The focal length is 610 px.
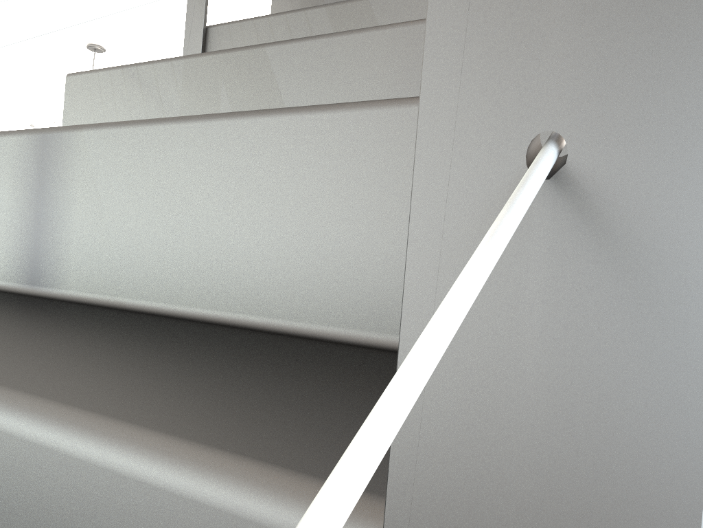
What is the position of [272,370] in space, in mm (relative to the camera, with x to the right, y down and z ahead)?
(-36, 41, 278)

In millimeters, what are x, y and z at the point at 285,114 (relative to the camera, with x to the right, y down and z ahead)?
(-48, -121, 444)

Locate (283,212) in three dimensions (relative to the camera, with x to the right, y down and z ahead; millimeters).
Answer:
(-50, -49, 443)

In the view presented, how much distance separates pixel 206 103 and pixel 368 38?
0.25 meters

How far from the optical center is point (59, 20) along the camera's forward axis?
264cm

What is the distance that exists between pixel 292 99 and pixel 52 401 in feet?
2.02

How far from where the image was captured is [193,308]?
484 mm

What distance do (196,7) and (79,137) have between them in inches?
28.3

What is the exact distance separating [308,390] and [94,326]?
0.69 ft

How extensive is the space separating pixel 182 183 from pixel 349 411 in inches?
13.5

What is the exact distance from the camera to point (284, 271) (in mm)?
440

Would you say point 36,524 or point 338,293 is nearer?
point 36,524

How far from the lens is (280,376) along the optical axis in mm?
263

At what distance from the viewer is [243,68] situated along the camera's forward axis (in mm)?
790

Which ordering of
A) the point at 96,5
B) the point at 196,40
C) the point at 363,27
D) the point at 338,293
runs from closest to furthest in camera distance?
the point at 338,293, the point at 363,27, the point at 196,40, the point at 96,5

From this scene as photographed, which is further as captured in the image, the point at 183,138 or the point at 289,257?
the point at 183,138

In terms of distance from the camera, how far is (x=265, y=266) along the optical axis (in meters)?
0.45

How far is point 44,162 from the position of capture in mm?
591

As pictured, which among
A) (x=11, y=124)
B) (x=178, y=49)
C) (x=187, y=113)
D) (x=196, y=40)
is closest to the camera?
(x=187, y=113)

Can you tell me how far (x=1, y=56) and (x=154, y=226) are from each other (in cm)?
338

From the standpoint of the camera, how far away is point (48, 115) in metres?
4.46

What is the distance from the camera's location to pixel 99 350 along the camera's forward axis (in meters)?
0.29

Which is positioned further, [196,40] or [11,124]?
[11,124]
